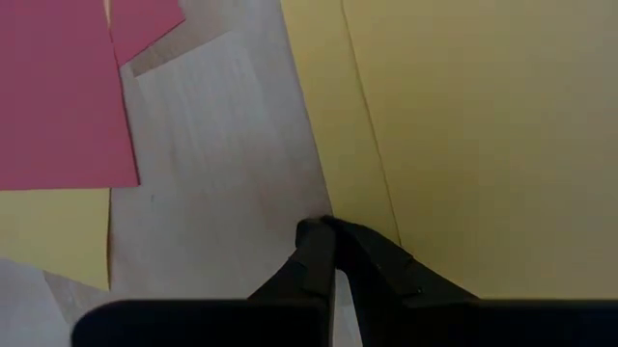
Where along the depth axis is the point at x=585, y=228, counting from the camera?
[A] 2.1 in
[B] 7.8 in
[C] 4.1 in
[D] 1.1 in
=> C
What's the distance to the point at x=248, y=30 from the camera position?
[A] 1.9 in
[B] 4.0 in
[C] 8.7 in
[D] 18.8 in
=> B
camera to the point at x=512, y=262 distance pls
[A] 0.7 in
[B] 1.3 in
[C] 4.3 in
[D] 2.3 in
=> C
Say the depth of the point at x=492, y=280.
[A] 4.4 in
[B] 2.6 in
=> A
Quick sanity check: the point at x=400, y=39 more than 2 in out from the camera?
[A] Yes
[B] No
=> A
